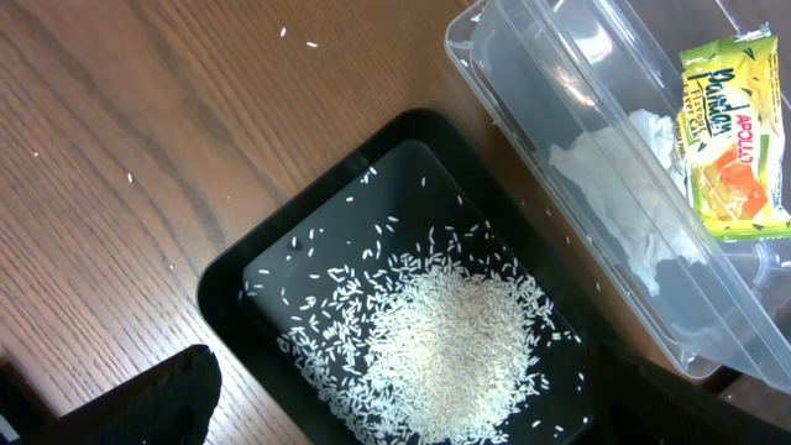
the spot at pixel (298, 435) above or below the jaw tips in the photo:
below
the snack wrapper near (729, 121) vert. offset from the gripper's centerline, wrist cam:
0.02 meters up
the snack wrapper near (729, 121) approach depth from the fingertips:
0.19 meters
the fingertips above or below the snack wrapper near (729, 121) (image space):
below
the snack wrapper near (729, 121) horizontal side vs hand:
right
